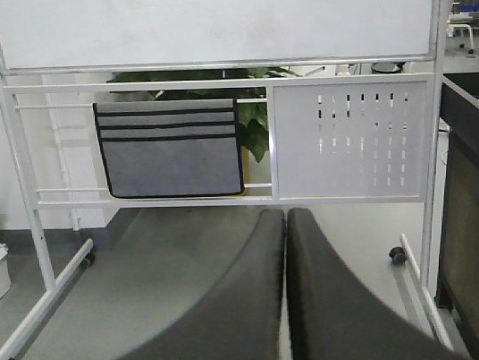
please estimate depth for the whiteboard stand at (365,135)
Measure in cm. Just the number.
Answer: 122.9
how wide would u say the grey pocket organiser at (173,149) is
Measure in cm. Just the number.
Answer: 39.4
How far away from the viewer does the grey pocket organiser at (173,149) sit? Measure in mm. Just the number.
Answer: 1245
